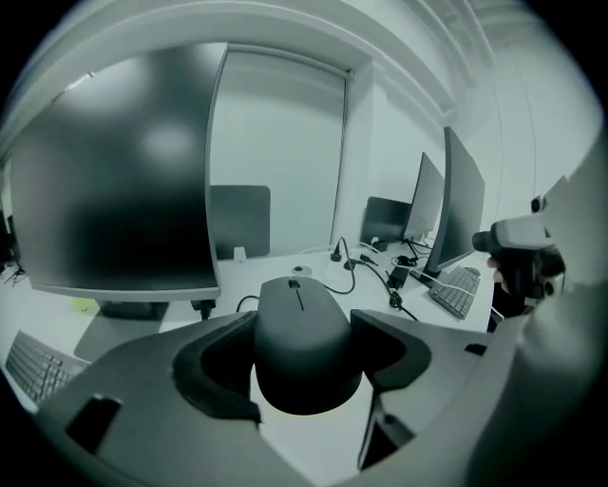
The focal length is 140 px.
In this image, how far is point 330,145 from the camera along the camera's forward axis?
68.8cm

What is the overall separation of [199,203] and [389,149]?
899 mm

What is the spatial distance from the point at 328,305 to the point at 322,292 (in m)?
0.015

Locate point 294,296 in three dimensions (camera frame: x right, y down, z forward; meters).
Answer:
(-0.007, 0.041, 0.105)

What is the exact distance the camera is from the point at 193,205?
12.5 cm

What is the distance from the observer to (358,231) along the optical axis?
693 mm

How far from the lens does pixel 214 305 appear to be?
0.272 m

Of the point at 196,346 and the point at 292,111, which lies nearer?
the point at 196,346

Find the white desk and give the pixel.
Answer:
[314, 438]

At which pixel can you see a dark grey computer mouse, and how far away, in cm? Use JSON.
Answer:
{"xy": [302, 333], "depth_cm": 7.3}

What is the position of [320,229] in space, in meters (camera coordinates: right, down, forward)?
(0.098, -0.076, 0.853)

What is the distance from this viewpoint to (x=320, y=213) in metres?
0.815

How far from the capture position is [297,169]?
67.9 cm

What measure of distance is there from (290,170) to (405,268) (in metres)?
0.656

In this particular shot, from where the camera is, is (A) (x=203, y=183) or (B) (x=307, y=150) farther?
(B) (x=307, y=150)

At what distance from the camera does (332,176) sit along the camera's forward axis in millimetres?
758

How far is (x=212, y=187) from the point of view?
0.355 m

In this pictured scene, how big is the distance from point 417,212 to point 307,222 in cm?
55.5
